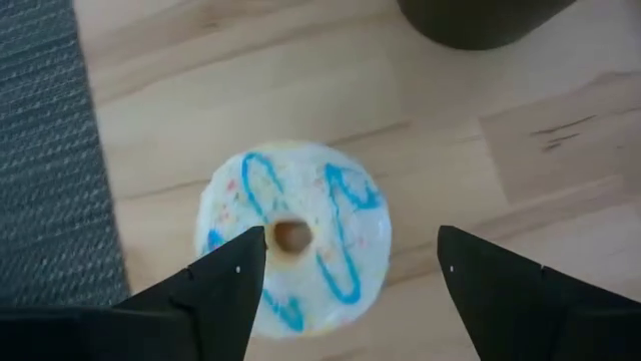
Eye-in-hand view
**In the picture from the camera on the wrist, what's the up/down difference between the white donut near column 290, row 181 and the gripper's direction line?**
0.8 cm up in the wrist view.

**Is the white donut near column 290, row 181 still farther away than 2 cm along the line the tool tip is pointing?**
Yes.

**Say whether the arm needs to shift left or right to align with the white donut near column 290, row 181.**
The white donut near column 290, row 181? left.

